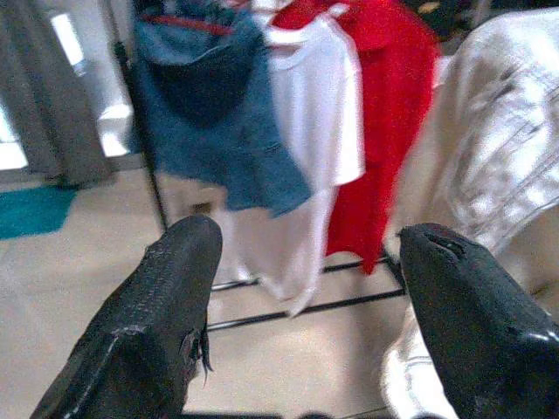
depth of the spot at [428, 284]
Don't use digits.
Eight centimetres
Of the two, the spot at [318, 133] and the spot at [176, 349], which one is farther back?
The spot at [318, 133]
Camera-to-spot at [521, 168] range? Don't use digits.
Twenty-eight centimetres
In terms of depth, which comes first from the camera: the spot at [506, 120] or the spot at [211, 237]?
The spot at [211, 237]
